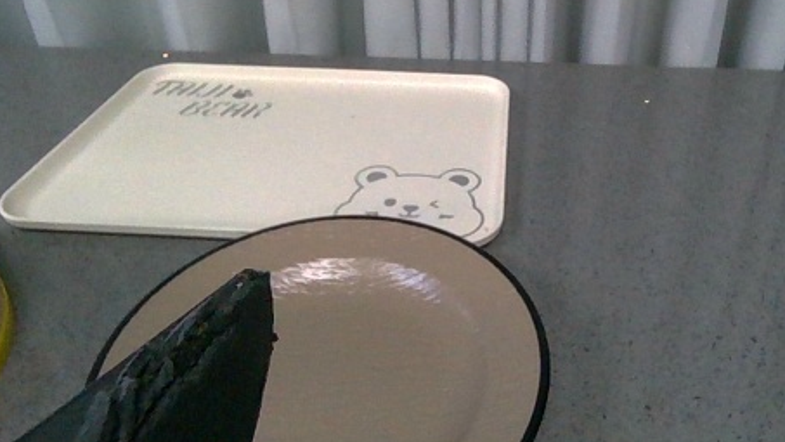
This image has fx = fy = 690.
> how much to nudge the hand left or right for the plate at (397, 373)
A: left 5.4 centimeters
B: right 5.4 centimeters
A: left 5.4 centimeters
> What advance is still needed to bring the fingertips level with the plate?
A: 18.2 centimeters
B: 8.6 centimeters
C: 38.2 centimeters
A: 18.2 centimeters
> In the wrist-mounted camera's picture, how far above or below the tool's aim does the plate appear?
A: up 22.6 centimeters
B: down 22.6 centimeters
B: down 22.6 centimeters
